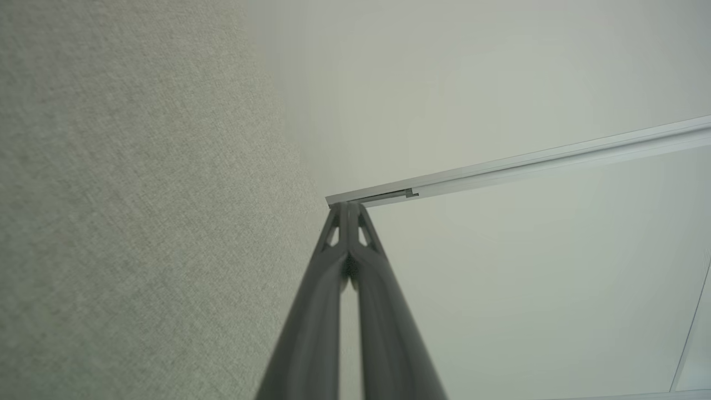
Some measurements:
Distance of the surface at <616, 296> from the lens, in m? 0.722
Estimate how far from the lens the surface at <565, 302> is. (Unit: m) 0.791
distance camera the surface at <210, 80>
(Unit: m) 0.233
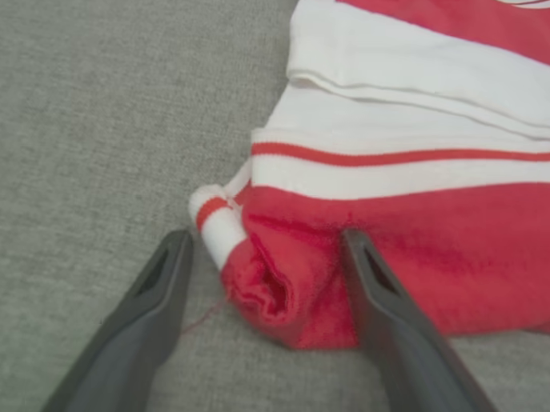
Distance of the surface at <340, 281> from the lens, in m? 0.099
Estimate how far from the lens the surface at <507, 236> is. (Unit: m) 0.103
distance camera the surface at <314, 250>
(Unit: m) 0.102
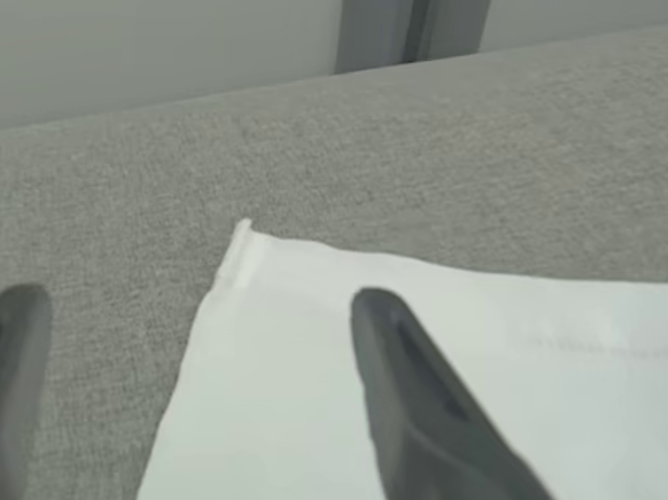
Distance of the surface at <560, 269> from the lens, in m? 0.202
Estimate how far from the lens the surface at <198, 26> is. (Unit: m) 0.522
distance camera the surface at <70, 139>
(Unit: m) 0.232
